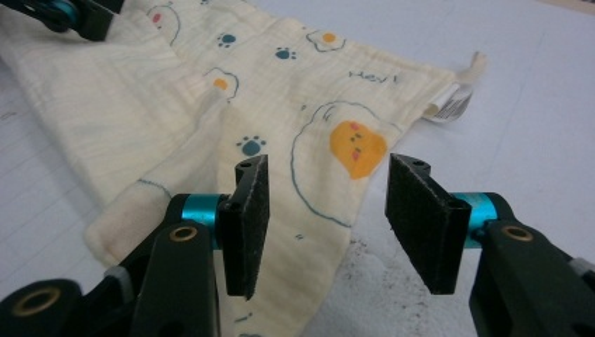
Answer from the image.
Tell which is farther away: the white care tag at [453, 106] or the surface at [138, 21].
=> surface at [138, 21]
The cloth at [281, 91] is how far from the camera (cm)? Leave out the unit.
=> 20.1
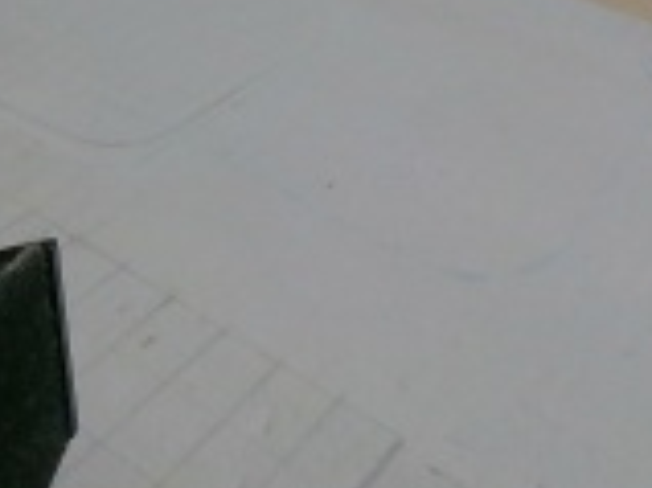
The surface at [207, 260] is how far from the camera (cm)? Leave out the unit.
=> 26.9
